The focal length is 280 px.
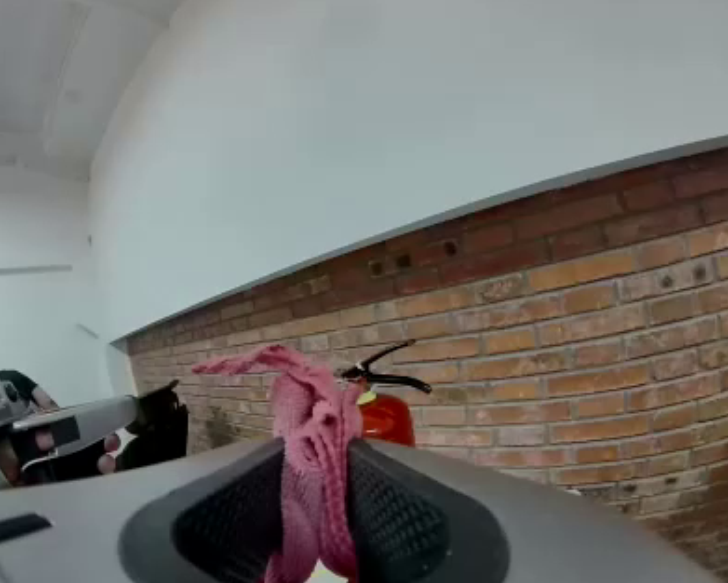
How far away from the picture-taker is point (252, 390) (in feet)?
3.406

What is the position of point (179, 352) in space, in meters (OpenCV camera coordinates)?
(-1.015, 0.341, 1.332)

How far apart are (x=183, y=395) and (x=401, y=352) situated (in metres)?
1.361

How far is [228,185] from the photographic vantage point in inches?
31.47

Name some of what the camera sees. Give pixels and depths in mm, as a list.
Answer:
- extinguisher (378, 412): 336 mm
- pink cloth (313, 466): 93 mm

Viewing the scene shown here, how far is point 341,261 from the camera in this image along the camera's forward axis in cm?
80.6

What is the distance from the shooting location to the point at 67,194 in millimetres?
1665

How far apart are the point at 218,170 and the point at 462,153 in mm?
753

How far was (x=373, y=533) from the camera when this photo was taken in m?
0.078

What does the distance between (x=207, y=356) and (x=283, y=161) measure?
0.987 meters

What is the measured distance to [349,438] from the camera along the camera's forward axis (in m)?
0.099

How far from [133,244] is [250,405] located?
1.110 meters

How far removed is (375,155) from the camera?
1.868 feet

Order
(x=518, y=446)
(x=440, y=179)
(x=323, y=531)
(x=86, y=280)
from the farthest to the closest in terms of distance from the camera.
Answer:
(x=86, y=280)
(x=518, y=446)
(x=440, y=179)
(x=323, y=531)

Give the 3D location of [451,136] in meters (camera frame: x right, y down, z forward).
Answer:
(0.171, -0.290, 0.496)

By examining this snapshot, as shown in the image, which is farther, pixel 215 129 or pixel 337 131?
pixel 215 129

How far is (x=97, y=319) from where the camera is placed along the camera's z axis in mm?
1736

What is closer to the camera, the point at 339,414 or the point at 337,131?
the point at 339,414
